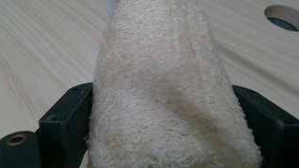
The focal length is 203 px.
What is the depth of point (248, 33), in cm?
20.3
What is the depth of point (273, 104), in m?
0.07
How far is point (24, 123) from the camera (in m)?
0.14
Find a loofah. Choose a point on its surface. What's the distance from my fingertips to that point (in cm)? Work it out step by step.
Where the fingertips would meet: pixel (155, 93), depth ≈ 11.2 cm
Loofah: pixel (166, 105), depth ≈ 6.8 cm
Forward = object depth - fingertip depth = 6.8 - 11.2 = -4.4 cm
Right of the fingertips ≈ 0.0 cm
Down from the fingertips ≈ 0.1 cm
Total distance = √(forward² + right² + down²) = √((-4.4)² + 0.0² + 0.1²) = 4.4 cm
